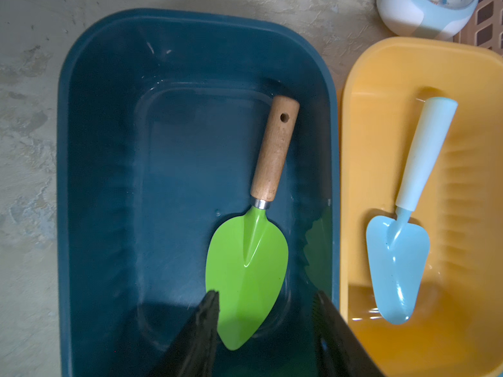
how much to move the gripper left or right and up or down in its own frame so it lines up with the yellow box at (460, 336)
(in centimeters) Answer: Right 17.0 cm and down 11.8 cm
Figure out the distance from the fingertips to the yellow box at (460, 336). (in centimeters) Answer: About 21.3 cm
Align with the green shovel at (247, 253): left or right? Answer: Left
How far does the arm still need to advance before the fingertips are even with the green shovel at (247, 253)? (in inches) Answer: About 3.1 in
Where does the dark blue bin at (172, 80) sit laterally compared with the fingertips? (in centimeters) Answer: Left 8.1 cm
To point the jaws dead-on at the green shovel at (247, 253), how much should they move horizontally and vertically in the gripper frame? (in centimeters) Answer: Left 2.0 cm and down 5.2 cm
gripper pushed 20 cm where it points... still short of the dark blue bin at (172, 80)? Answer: No
